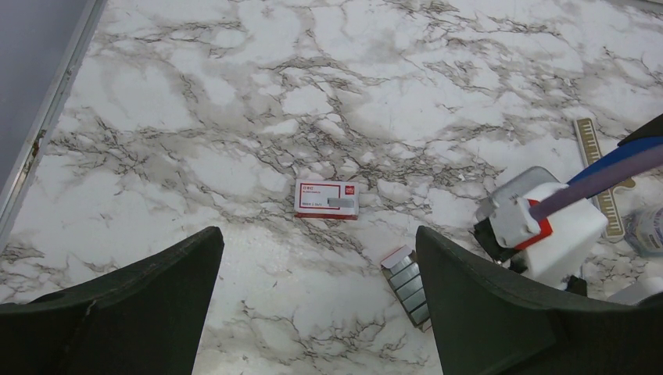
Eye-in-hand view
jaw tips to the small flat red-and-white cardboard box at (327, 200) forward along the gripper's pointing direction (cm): 14.1
